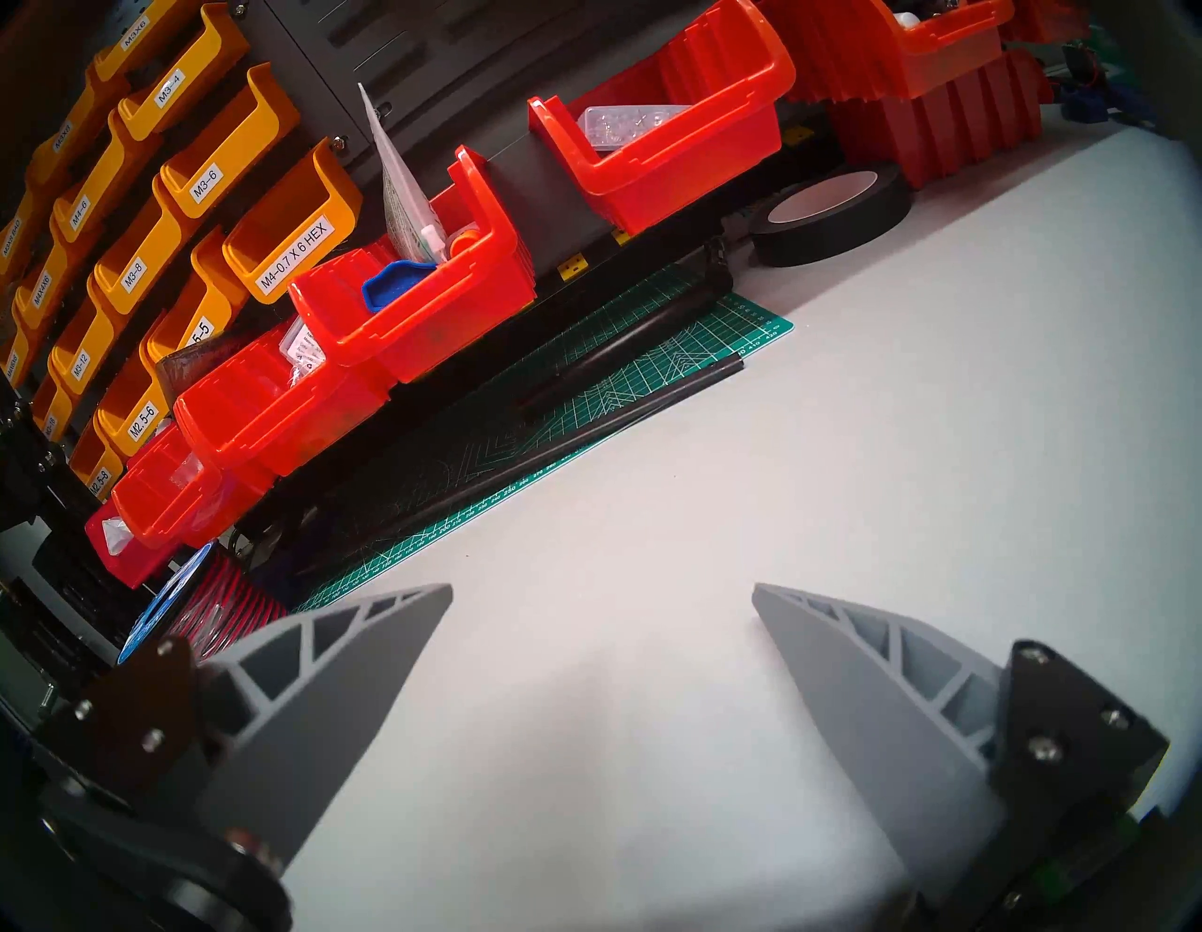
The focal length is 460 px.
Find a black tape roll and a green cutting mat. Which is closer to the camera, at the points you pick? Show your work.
Black tape roll: pixel (832, 216), depth: about 25.7 cm
Green cutting mat: pixel (585, 390), depth: about 31.6 cm
Comparison: 25.7 < 31.6
Closer: black tape roll
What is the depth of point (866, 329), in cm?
19.9
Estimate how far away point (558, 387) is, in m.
0.32
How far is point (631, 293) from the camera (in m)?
0.43
